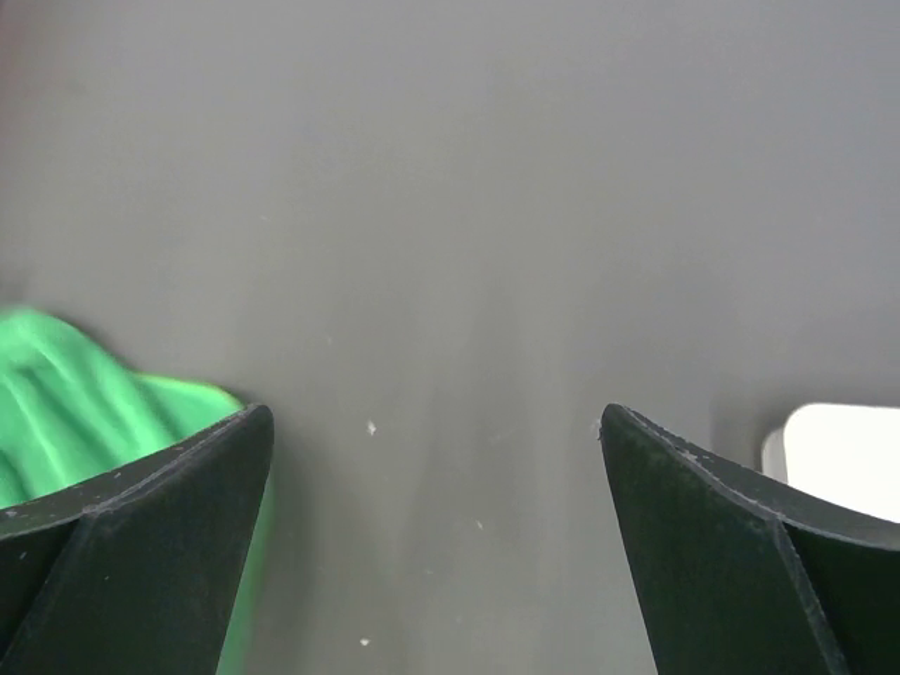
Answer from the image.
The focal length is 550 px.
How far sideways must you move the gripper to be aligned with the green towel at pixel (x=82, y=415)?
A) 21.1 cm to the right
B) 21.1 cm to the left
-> B
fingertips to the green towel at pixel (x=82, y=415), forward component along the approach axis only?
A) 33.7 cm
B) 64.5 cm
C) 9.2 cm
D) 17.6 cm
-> C
